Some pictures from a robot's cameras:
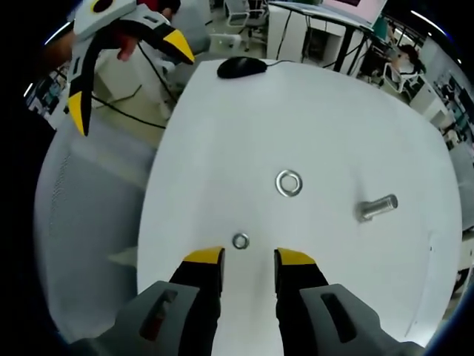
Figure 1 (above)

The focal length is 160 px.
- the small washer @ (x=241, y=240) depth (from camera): 16.9cm
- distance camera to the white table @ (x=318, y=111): 23.4cm
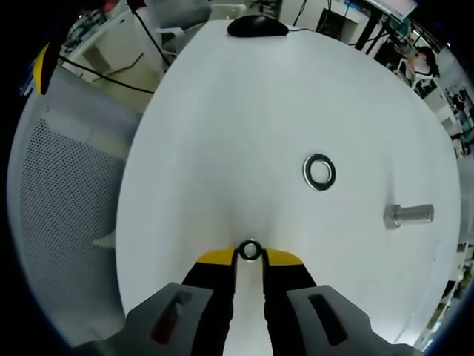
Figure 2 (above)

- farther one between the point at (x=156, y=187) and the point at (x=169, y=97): The point at (x=169, y=97)
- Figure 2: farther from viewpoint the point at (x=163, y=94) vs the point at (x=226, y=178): The point at (x=163, y=94)
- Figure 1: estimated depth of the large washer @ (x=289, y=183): 19.0cm
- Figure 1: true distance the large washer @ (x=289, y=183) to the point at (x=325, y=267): 11.6cm
